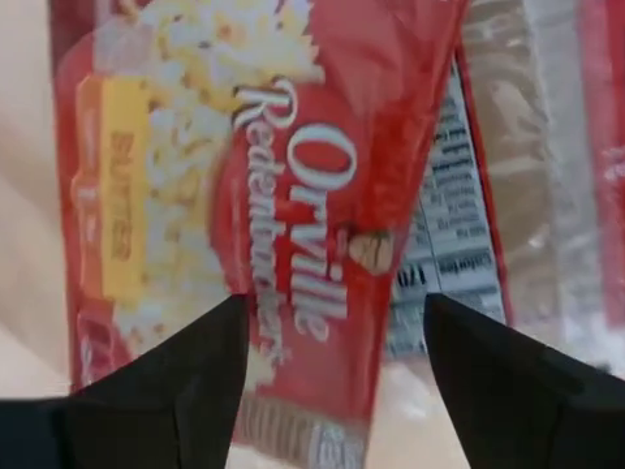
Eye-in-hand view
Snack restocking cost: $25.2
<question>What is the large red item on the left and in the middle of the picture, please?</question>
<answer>A bag of popcorn</answer>
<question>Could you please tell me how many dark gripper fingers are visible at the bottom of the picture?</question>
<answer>Two</answer>
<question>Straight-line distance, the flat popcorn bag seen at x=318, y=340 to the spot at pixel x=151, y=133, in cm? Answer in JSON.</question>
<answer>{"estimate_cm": 6.8}</answer>
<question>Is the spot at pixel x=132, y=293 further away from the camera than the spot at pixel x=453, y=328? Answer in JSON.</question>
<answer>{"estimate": true}</answer>
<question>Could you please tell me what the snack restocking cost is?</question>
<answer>$25.2</answer>
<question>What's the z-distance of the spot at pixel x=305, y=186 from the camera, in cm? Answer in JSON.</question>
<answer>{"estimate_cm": 10.2}</answer>
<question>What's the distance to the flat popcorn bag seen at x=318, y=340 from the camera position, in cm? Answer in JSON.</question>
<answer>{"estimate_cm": 10.8}</answer>
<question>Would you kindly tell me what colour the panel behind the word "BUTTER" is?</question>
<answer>The panel behind the word "BUTTER" is yellow.</answer>
